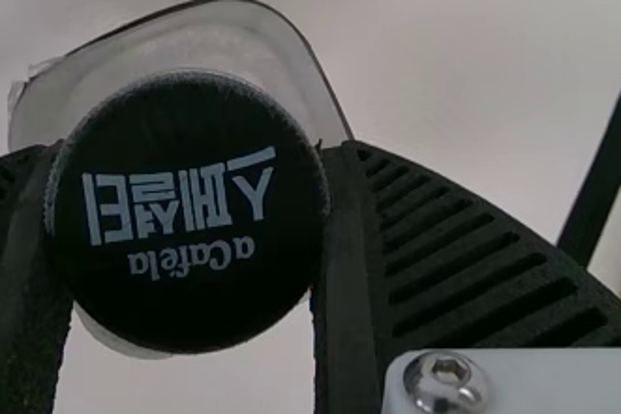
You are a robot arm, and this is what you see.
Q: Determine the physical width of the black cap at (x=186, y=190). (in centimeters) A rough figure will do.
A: 4
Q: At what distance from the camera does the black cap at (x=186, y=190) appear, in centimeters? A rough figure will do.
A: 10
